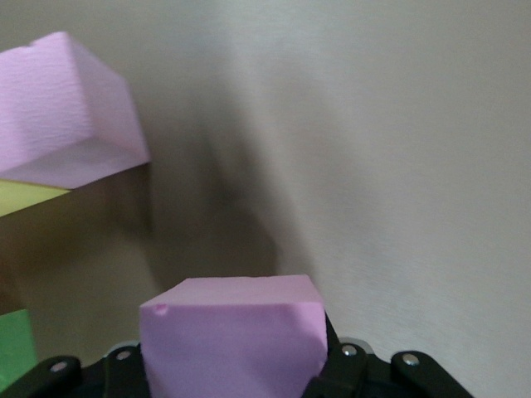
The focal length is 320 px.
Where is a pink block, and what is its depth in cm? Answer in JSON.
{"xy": [221, 337], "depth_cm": 10.3}
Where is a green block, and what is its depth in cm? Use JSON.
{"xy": [17, 346], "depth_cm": 20.6}
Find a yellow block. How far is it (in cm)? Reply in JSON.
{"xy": [17, 195], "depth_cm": 19.5}
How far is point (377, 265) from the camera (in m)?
0.204
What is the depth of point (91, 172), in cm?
20.1
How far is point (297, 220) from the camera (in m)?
0.209
